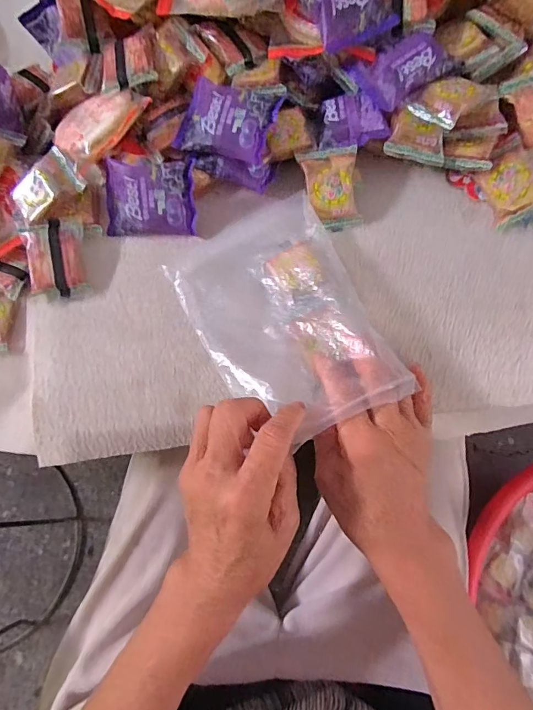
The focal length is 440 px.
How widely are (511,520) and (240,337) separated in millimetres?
556

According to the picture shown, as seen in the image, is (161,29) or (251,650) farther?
(161,29)

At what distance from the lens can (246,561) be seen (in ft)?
0.84

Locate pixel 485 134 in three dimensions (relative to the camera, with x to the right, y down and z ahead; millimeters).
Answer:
(184, -185, 371)

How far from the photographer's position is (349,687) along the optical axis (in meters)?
0.34

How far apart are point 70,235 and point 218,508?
26.7 centimetres

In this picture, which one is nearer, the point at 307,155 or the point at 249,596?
the point at 249,596

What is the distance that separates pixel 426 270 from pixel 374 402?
146 millimetres

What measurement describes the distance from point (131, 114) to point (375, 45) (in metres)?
0.21

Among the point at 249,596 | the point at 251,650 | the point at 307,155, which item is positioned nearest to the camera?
the point at 249,596

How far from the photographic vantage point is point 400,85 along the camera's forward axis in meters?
0.36

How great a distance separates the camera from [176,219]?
38.0cm

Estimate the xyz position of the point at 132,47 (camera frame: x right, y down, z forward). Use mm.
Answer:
(-114, -264, 378)

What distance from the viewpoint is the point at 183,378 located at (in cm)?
35.4

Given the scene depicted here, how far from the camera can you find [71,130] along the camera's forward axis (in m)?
0.39

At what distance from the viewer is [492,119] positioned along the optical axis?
36.5 cm

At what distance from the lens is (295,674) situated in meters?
0.34

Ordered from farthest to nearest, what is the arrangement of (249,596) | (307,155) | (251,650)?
(307,155), (251,650), (249,596)

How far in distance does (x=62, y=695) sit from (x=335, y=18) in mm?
570

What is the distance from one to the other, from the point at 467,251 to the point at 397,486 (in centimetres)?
21.9

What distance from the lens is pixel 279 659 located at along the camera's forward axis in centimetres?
33.9

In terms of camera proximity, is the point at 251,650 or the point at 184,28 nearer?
the point at 251,650

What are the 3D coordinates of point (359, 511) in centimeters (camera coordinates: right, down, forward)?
(6.0, 10.0, 28.1)
